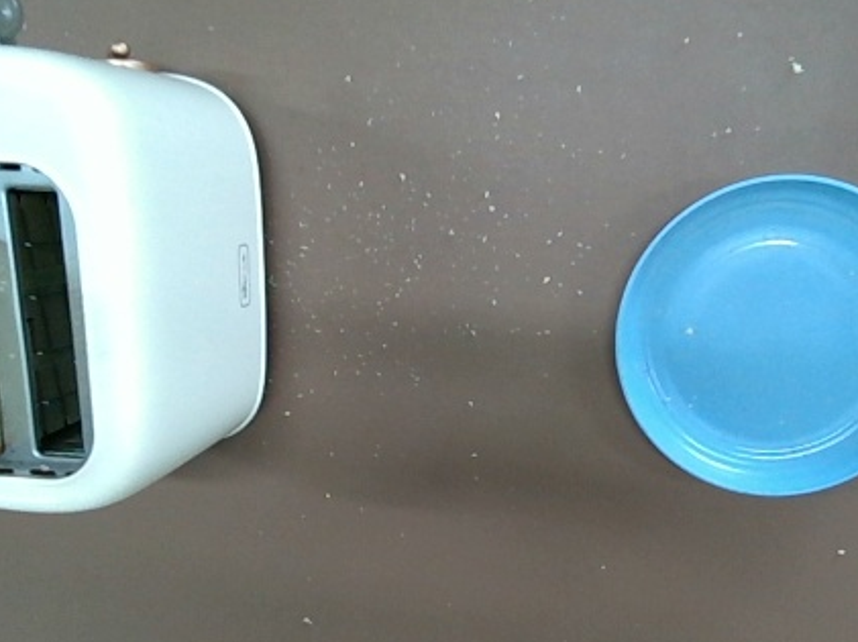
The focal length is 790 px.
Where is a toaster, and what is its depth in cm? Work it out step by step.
Pixel: (102, 178)
Edge pixels: (60, 54), (71, 510)
Size in pixels = sqrt((71 - 60)**2 + (510 - 54)**2) = 456 px
Real size ~ 21.4 cm
Distance = focal length * real size / size in pixels = 790 * 21.4 / 456 = 37.1 cm
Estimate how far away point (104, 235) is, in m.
0.355
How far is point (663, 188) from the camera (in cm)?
48.6
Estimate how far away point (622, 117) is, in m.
0.478
